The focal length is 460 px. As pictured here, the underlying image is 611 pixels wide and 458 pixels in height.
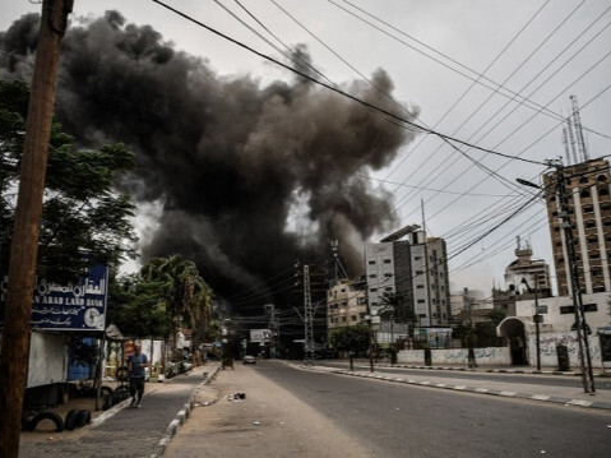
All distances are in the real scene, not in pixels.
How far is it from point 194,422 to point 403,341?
60.2 metres

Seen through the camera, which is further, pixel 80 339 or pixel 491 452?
pixel 80 339

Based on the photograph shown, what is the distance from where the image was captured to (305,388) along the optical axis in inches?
867

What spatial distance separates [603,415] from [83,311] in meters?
13.7

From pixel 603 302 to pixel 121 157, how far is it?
68.7m

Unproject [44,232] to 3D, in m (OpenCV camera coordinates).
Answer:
(-6.28, 0.10, 11.20)

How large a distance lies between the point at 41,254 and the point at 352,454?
854cm

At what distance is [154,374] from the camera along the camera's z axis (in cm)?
3123

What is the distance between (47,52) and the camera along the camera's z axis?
5.13 metres

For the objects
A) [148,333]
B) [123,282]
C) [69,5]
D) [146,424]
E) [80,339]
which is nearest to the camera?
[69,5]

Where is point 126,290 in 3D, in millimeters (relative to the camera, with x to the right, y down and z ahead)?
(-7926, 2725, 20675)

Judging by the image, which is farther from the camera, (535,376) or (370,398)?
(535,376)

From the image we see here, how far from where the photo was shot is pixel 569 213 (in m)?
17.7

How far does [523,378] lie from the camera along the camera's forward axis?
24.8m

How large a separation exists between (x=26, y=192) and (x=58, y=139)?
6944 millimetres

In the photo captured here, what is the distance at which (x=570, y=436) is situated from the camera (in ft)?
26.7

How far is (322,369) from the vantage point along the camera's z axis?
48082 millimetres

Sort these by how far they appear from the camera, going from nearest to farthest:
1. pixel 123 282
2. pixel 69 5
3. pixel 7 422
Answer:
pixel 7 422, pixel 69 5, pixel 123 282

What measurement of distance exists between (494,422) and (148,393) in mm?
13895

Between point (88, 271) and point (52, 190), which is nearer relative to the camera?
point (52, 190)

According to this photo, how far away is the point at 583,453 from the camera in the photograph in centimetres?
691

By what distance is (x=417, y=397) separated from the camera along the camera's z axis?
16.0 metres

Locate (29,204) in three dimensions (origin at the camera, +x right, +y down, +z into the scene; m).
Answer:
(-2.80, -0.24, 4.73)
